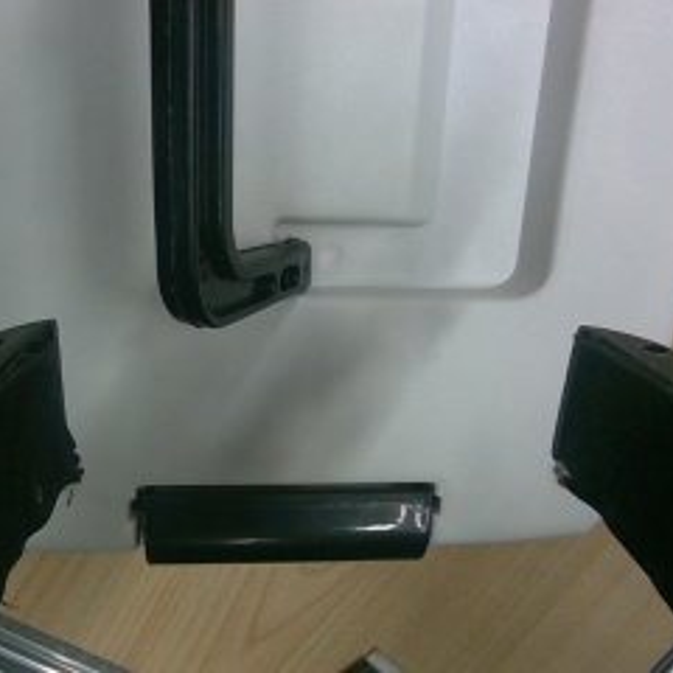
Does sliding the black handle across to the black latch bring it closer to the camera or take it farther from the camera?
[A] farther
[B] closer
[A] farther

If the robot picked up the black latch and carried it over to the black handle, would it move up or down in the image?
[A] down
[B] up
[B] up

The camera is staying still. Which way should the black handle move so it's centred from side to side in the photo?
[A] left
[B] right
[B] right

